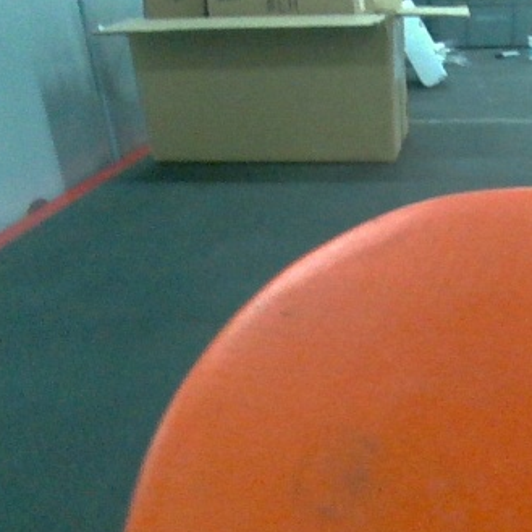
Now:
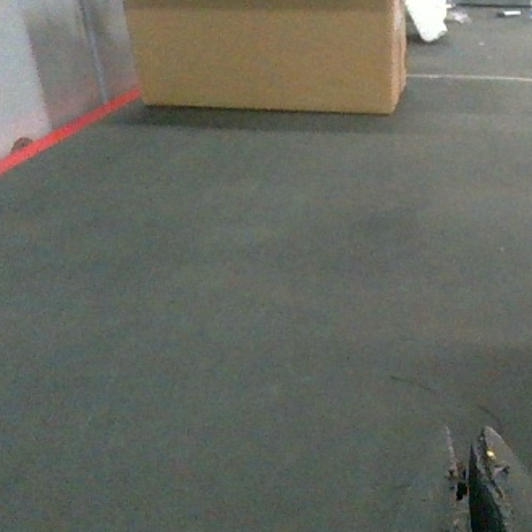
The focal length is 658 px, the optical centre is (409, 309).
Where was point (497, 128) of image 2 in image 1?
[497, 172]
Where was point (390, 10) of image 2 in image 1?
[390, 63]
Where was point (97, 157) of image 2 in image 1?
[110, 216]
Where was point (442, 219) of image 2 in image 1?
hidden
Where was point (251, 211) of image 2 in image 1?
[259, 265]
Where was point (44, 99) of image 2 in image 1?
[58, 161]
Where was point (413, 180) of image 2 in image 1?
hidden
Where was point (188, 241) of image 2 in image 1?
[198, 298]
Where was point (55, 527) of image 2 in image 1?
out of view
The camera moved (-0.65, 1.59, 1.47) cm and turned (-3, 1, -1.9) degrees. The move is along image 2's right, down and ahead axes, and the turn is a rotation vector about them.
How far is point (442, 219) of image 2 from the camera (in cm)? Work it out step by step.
Same point in image 1: hidden, so can't triangulate
Depth ≈ 76.0 cm
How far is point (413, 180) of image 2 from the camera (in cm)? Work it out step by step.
Same point in image 1: hidden, so can't triangulate
Depth ≈ 87.1 cm
